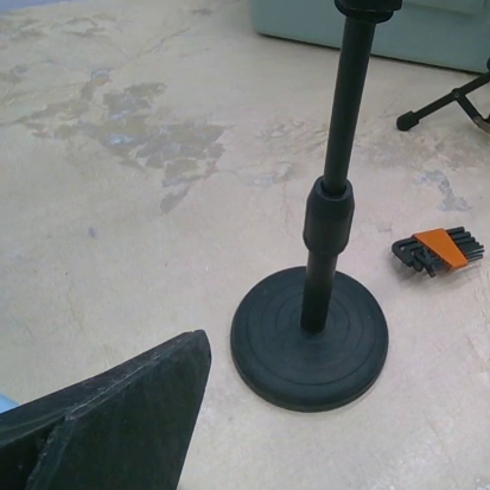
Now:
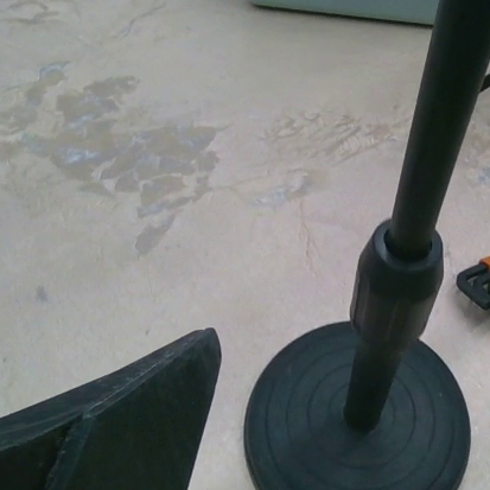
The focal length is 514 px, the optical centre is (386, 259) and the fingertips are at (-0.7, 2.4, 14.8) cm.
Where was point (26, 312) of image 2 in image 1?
[81, 244]
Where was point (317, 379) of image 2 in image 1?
[283, 299]
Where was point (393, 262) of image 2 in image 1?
[324, 196]
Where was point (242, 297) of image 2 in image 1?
[235, 247]
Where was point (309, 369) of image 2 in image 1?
[278, 293]
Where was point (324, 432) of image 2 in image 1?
[286, 332]
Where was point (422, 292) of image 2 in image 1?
[341, 214]
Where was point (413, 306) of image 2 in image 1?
[336, 224]
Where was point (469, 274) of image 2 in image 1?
[402, 244]
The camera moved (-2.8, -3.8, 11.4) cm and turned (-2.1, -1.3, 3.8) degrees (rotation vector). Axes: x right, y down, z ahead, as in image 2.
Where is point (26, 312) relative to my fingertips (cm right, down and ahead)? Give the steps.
Match in image 1: (81, 244)
Lens distortion: small
Without the rotation = (81, 244) rotated by (2.1, 1.3, -3.8) degrees = (95, 245)
Shift in x = 95 − 26 = 69 px
Pixels from centre = 95 − 386 = -291 px
Depth = (focal length × move right − pixels from centre × move ahead) / shift = (514 × (-2.8) − (-291) × 11.4) / 69 = (-1439.2 − (-3317.4)) / 69 = 1878.2 / 69 = 27.2 cm
Right of the camera ≈ -19.3 cm
Down from the camera ≈ 2.8 cm
From the fingertips = (right, down, depth) − fingertips = (-19.3, 2.8, 27.2) − (-0.7, 2.4, 14.8) = (-18.6, 0.4, 12.4) cm
Is that point where the fingertips would close? no
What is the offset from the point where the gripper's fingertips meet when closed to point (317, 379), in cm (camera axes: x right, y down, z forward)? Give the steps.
Match in image 1: (283, 299)
Lens distortion: small
Without the rotation = (283, 299) rotated by (2.1, 1.3, -3.8) degrees = (298, 286)
Shift in y = 286 − 379 = -93 px
Pixels from centre = 286 − 259 = 27 px
Depth = (focal length × move down − pixels from centre × move ahead) / shift = (514 × (-3.8) − 27 × 11.4) / (-93) = (-1953.2 − 307.8) / (-93) = -2261 / (-93) = 24.3 cm
Right of the camera = (x − centre x) × depth / focal length = (317 − 386) × 24.3 / 514 = -3.3 cm
Down from the camera = (y − centre y) × depth / focal length = (379 − 259) × 24.3 / 514 = 5.7 cm
From the fingertips = (right, down, depth) − fingertips = (-3.3, 5.7, 24.3) − (-0.7, 2.4, 14.8) = (-2.6, 3.3, 9.5) cm
Is that point where the fingertips would close? no
